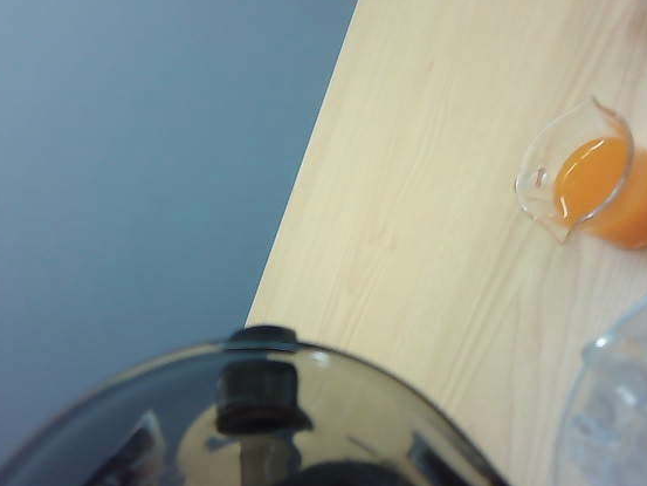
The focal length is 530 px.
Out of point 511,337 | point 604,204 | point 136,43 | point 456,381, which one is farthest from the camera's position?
point 136,43

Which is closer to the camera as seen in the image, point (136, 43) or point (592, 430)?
point (592, 430)

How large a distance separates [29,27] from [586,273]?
0.52m

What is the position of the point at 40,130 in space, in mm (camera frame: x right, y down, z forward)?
(-277, -110, 528)

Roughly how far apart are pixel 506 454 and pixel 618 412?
0.07 m

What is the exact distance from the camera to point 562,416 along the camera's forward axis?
288 millimetres

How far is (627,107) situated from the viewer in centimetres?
30.3

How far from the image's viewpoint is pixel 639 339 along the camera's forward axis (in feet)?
0.87

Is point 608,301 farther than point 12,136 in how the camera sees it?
No

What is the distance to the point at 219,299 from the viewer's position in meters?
0.64

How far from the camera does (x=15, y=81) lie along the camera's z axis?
511 millimetres

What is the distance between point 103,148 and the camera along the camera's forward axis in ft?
1.81

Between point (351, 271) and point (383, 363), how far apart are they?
0.10 meters

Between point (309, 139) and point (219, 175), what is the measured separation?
118mm

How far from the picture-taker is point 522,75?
1.245 ft

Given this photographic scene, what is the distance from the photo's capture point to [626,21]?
0.32 meters

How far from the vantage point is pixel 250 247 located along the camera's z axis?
0.64 metres

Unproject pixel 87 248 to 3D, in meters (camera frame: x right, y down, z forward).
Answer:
(-0.250, 0.006, 0.569)

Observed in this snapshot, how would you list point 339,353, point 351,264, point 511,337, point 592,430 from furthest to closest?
1. point 351,264
2. point 339,353
3. point 511,337
4. point 592,430

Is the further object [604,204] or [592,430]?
[592,430]

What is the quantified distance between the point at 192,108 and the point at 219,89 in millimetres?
36

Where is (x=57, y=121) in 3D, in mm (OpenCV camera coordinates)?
(-262, -120, 531)

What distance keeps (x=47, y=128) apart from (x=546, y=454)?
51.4 cm
